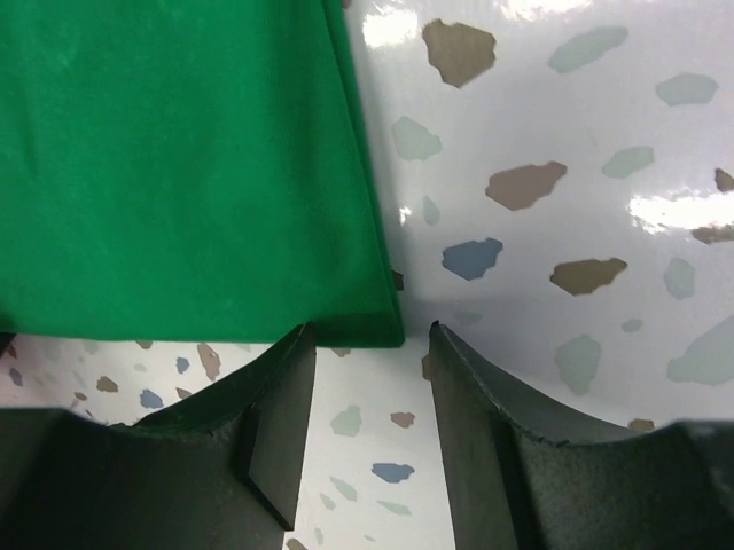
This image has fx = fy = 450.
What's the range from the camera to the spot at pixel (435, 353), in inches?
around 5 in

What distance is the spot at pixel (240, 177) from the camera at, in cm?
around 15 cm

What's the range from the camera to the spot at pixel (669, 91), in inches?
around 4 in

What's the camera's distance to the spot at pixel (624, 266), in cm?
around 12 cm

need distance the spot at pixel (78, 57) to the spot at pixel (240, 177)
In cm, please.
around 7 cm

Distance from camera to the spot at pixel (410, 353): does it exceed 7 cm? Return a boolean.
true

